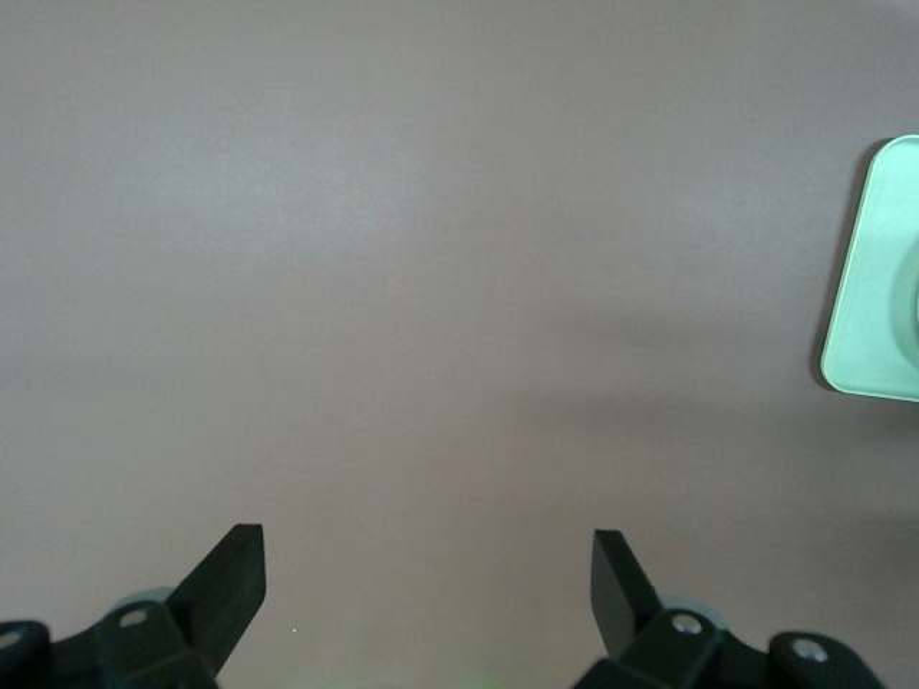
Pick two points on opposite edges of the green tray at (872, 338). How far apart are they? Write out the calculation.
Actual size ≈ 24.2 cm
Edges: (870, 165), (870, 395)
Size in pixels = 395 - 165 = 230 px
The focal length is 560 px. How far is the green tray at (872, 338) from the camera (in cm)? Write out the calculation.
Distance from the camera = focal length * actual size / size in pixels = 560 * 24.2 / 230 = 58.9 cm
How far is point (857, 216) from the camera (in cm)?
57.1
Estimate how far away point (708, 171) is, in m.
0.57
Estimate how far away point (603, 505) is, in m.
0.63
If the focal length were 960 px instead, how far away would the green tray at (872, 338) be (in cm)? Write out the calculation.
Distance from the camera = focal length * actual size / size in pixels = 960 * 24.2 / 230 = 101.0 cm
